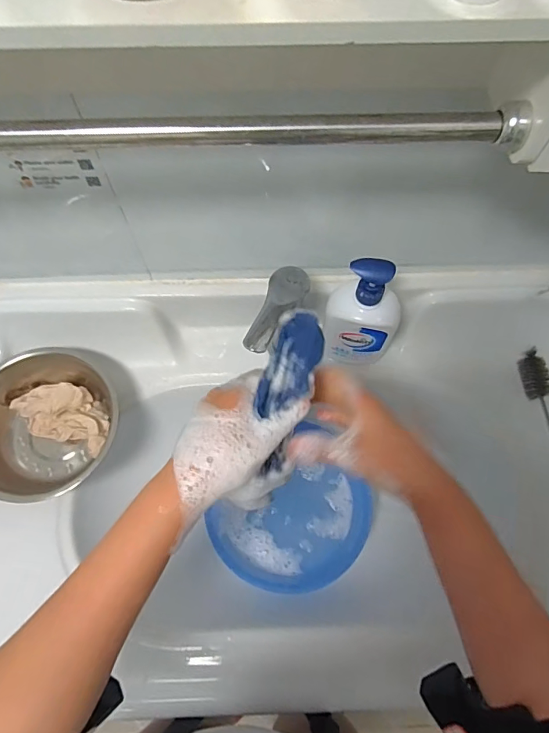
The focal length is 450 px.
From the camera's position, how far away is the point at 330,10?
9.12 inches

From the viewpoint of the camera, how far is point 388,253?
0.584m

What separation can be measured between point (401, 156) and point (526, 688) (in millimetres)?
494

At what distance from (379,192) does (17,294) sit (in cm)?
48.6

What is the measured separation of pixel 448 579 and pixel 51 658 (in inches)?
10.43

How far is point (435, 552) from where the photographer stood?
331 mm

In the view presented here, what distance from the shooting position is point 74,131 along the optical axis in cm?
29.3

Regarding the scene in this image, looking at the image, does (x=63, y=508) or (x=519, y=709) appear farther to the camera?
(x=63, y=508)

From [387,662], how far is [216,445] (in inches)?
17.24

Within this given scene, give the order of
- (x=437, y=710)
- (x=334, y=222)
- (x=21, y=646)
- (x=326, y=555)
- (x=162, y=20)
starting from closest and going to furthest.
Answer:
1. (x=162, y=20)
2. (x=21, y=646)
3. (x=437, y=710)
4. (x=334, y=222)
5. (x=326, y=555)

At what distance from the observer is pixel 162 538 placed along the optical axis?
0.992 feet

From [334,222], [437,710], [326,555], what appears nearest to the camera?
[437,710]

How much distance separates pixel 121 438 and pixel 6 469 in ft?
0.453

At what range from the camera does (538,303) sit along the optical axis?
61.1 centimetres

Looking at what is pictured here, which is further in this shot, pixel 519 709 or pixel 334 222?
pixel 334 222

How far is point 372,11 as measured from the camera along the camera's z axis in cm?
23.0

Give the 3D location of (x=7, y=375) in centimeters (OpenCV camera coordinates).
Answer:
(-35.4, 1.2, 59.5)

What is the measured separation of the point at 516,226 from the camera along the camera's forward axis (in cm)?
55.3

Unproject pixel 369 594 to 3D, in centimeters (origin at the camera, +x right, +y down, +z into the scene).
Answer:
(12.8, 30.7, 61.5)

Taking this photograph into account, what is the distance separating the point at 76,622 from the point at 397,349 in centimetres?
50.7

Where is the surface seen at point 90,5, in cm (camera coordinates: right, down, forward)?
(-9.5, -18.7, 22.9)

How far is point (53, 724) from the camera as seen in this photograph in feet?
0.898

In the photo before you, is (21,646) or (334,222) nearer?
(21,646)
